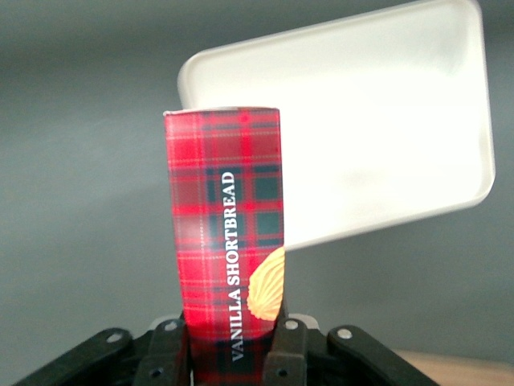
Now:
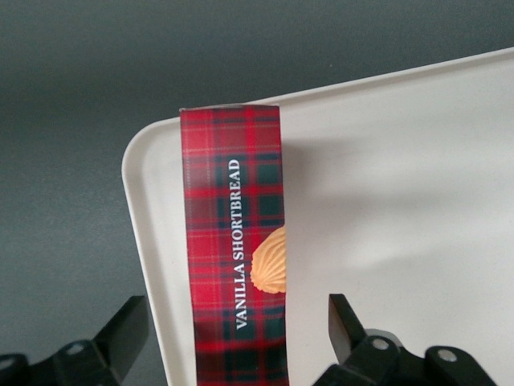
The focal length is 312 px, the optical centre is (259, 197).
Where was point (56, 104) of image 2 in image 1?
[138, 38]
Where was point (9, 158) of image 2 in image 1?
[112, 72]
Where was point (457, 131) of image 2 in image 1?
[375, 53]
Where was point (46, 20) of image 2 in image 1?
out of view
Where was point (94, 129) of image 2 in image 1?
[162, 53]
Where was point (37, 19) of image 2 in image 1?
out of view
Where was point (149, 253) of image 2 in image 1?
hidden
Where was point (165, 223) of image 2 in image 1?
hidden
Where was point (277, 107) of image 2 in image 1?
moved
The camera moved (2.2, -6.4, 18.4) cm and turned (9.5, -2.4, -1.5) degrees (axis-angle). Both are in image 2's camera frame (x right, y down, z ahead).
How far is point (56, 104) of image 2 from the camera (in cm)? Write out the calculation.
In image 1: (138, 38)
Lens distortion: small
With the camera's turn undone = (138, 38) rotated by (-9.5, 2.4, 1.5) degrees = (163, 98)
Shift in x = 163 - 56 = 107 px
Pixels from centre = 163 - 259 = -96 px
Depth = (focal length × move right - pixels from centre × move ahead) / shift = (312 × 2.2 - (-96) × 18.4) / 107 = (686.4 - (-1766.4)) / 107 = 2452.8 / 107 = 22.9 cm
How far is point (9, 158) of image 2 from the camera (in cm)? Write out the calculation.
In image 1: (112, 72)
Lens distortion: small
With the camera's turn undone = (112, 72) rotated by (-9.5, 2.4, 1.5) degrees = (137, 127)
Shift in x = 137 - 9 = 128 px
Pixels from centre = 137 - 259 = -122 px
Depth = (focal length × move right - pixels from centre × move ahead) / shift = (312 × 2.2 - (-122) × 18.4) / 128 = (686.4 - (-2244.8)) / 128 = 2931.2 / 128 = 22.9 cm
